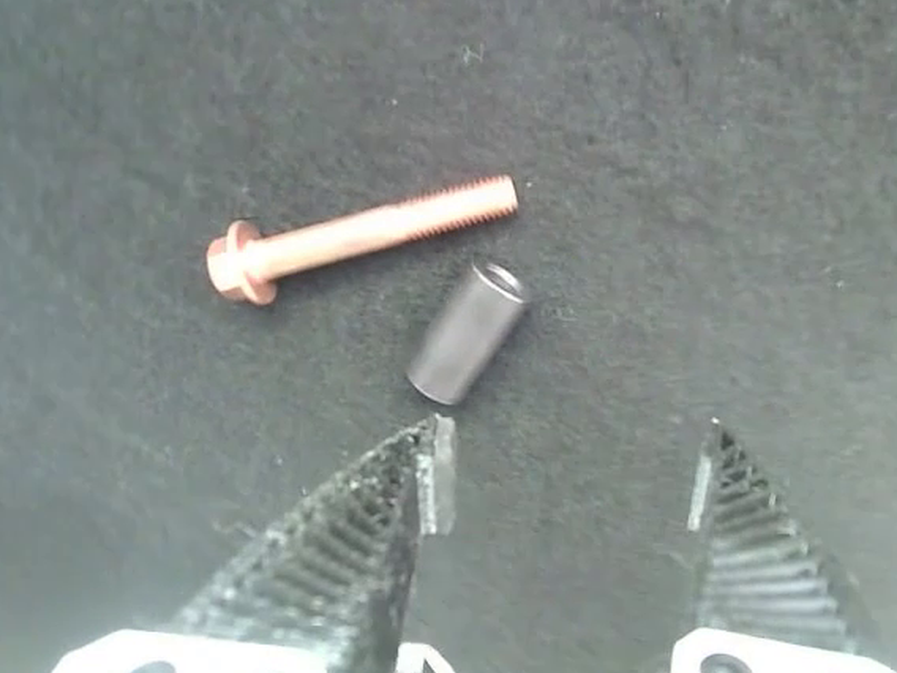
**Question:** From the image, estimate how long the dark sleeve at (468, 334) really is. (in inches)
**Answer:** 1.5in

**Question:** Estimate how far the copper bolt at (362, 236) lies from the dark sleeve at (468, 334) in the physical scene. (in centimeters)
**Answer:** 3.4cm

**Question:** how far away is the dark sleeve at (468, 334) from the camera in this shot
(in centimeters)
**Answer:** 16.9cm

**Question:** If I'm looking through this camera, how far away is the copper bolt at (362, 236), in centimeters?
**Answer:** 16.7cm

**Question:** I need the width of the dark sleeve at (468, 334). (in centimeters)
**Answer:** 1.6cm

